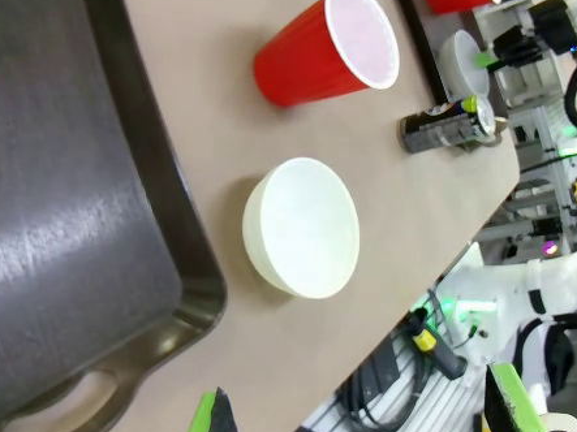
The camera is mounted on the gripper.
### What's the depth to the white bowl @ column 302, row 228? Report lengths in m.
0.37 m.

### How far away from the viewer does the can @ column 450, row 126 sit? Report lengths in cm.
55 cm.

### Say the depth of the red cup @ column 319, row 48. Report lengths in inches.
14 in.

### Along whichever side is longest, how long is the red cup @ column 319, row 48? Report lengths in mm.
126 mm.

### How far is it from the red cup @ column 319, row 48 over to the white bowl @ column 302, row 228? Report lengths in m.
0.14 m.

